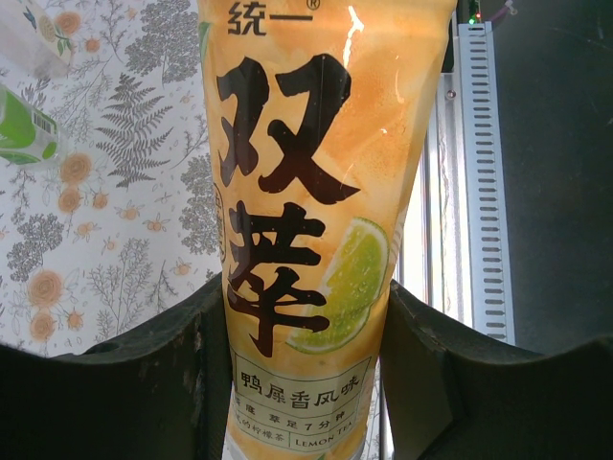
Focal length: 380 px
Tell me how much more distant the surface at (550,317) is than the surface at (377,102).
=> I'd say 30.2 centimetres.
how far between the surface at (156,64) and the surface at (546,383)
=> Straight line: 54.2 centimetres.
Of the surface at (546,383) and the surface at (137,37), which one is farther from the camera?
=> The surface at (137,37) is further.
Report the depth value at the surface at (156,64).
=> Depth: 48.2 centimetres.
